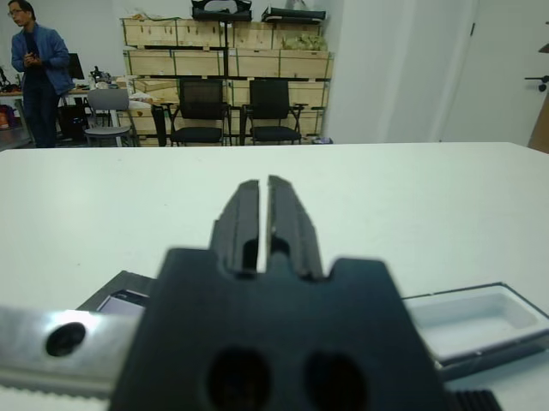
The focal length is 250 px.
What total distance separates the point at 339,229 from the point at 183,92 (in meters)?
2.358

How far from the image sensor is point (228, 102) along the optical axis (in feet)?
8.415

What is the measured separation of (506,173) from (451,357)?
53.4 centimetres

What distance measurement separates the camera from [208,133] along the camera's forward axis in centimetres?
225.9

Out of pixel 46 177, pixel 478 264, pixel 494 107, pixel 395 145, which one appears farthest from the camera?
pixel 494 107

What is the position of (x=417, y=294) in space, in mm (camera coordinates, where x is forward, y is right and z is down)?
(220, 136, 76)

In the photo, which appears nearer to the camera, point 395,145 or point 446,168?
point 446,168

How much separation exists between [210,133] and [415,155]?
6.388 feet

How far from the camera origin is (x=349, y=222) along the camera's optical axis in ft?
1.063

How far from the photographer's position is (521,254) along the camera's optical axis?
270 millimetres

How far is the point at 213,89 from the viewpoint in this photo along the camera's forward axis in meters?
2.286

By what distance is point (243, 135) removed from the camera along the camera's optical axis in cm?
247.4

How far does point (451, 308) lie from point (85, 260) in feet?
1.054

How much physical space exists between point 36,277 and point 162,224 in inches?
4.93

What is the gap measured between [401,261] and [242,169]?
1.028ft

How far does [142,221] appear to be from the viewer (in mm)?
315

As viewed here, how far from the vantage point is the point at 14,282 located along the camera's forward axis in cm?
22.0

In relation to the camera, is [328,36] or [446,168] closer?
[446,168]

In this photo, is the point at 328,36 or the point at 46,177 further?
the point at 328,36

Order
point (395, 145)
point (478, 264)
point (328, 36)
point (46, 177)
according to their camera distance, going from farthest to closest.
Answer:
point (328, 36) → point (395, 145) → point (46, 177) → point (478, 264)

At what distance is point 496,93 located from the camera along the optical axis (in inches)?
79.05

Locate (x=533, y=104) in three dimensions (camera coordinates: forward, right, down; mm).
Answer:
(1750, 1973, -752)

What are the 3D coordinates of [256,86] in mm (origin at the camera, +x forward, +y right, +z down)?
(2286, -49, -1098)
